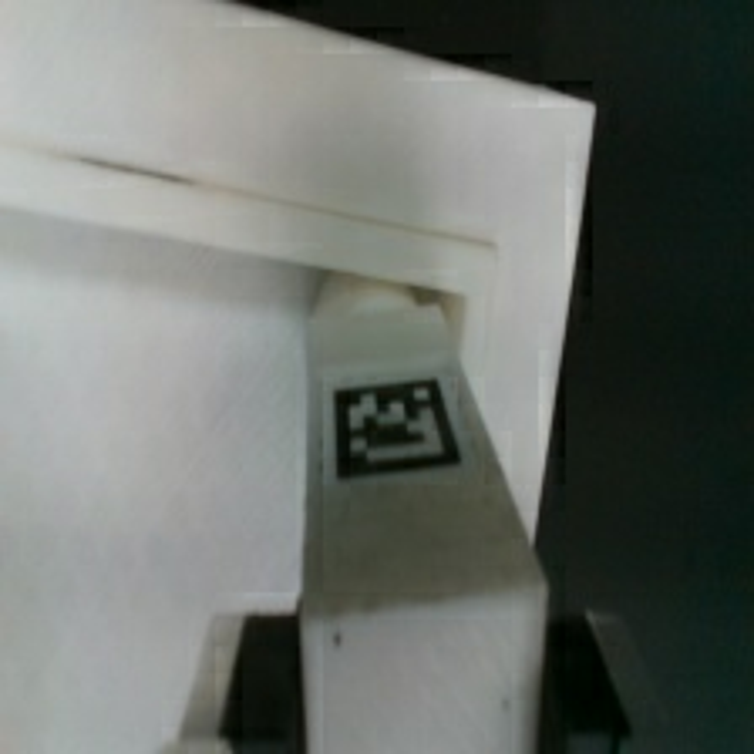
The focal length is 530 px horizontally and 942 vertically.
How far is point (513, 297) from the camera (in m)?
0.132
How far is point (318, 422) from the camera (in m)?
0.090
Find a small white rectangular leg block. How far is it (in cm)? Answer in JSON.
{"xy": [425, 597], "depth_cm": 6.8}
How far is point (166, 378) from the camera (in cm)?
14.8
